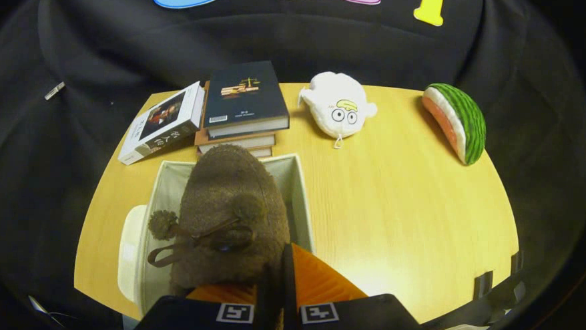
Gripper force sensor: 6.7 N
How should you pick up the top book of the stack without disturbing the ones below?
Grip its edges and lift slowly

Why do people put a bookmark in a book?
It helps them find the page where they stopped reading.

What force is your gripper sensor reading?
6.7 N

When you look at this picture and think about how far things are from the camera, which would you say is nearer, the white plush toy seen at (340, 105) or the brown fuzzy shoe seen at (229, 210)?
the brown fuzzy shoe

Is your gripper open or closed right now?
It looks closed around the brown fuzzy shoe.

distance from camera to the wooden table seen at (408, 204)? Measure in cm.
approx. 42.8 centimeters

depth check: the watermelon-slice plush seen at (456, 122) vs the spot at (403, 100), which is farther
the spot at (403, 100)

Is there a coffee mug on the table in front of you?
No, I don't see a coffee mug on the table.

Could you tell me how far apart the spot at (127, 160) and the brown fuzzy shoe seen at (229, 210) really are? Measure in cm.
approx. 54.9 centimeters

